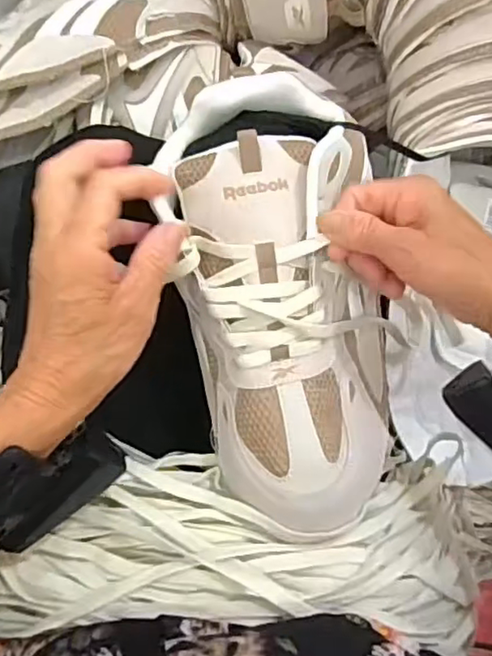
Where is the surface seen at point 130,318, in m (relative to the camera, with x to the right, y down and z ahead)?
(-0.054, -0.006, 0.290)

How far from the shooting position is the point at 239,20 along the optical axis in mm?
481

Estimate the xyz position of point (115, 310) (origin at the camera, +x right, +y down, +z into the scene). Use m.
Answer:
(-0.060, -0.009, 0.284)

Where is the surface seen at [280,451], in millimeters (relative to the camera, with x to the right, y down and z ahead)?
(19, 66, 348)

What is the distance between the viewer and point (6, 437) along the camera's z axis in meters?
0.283

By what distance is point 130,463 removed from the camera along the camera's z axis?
379 mm

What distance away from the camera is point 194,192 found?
1.174ft

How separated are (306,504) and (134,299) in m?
0.149

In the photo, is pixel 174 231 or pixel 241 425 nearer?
pixel 174 231

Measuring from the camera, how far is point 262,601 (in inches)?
13.14

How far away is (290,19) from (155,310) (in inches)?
12.09

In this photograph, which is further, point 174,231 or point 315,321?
point 315,321

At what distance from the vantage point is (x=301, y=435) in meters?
0.347

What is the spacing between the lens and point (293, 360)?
1.171 feet

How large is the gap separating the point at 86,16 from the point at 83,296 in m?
0.269

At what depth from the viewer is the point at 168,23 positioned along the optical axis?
1.420ft

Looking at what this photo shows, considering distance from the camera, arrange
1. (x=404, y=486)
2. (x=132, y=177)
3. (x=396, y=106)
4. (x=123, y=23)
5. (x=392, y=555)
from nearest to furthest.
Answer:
1. (x=132, y=177)
2. (x=392, y=555)
3. (x=404, y=486)
4. (x=123, y=23)
5. (x=396, y=106)

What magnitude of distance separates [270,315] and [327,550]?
13.3 centimetres

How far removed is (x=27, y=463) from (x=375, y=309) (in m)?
0.234

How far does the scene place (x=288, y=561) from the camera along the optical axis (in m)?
0.350

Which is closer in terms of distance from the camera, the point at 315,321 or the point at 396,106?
the point at 315,321

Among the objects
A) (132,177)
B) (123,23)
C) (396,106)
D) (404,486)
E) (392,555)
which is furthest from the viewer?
(396,106)

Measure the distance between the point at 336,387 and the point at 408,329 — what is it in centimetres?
11.5
